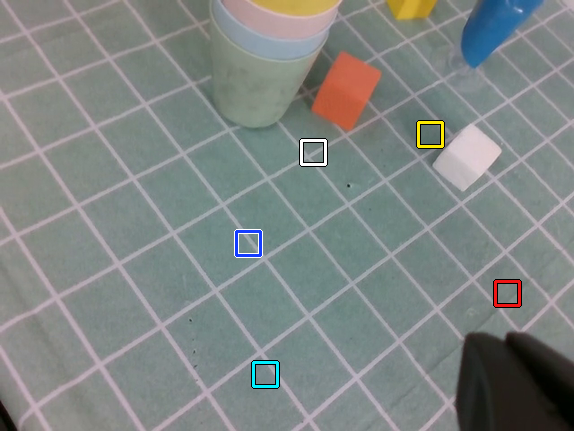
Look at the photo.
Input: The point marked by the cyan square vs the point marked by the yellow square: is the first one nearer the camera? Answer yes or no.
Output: yes
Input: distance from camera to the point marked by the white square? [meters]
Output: 0.414
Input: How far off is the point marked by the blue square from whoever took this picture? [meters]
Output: 0.371
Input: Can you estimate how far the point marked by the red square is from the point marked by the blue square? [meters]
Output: 0.197
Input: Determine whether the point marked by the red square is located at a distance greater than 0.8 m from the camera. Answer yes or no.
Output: no
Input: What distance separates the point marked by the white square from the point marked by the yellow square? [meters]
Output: 0.104
